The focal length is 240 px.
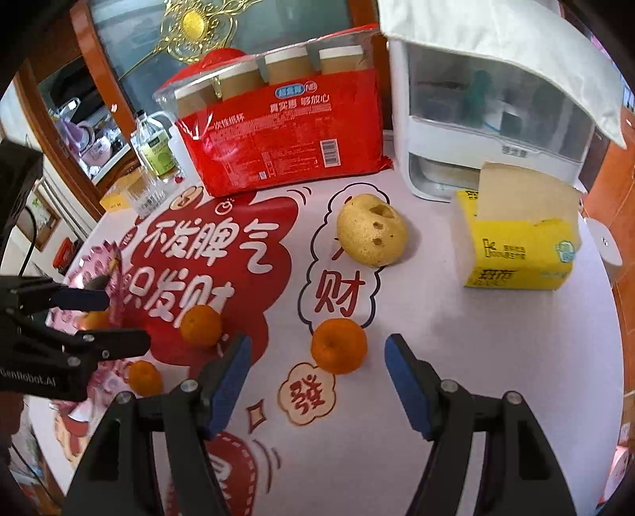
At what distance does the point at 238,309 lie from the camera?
24.4cm

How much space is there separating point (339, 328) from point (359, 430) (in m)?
0.087

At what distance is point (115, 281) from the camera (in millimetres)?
213

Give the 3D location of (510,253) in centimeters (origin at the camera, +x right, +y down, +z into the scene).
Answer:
(16.7, -1.8, 16.2)

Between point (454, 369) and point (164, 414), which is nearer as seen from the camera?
point (164, 414)

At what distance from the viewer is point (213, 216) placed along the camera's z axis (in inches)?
13.51

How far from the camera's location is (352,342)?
16.9cm

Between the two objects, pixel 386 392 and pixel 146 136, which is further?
pixel 146 136

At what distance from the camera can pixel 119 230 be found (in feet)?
1.363

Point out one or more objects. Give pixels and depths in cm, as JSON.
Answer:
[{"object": "pear", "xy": [372, 229], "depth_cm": 19.8}]

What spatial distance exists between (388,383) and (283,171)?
0.958ft

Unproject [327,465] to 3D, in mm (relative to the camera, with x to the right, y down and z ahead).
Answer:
(7, 154, 149)

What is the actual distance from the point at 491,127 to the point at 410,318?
21.3 cm

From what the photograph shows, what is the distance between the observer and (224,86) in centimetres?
22.4

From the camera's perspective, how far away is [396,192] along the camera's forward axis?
0.975 ft

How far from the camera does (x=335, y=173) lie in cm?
32.2

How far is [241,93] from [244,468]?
1.322 feet

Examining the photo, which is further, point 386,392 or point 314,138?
point 314,138
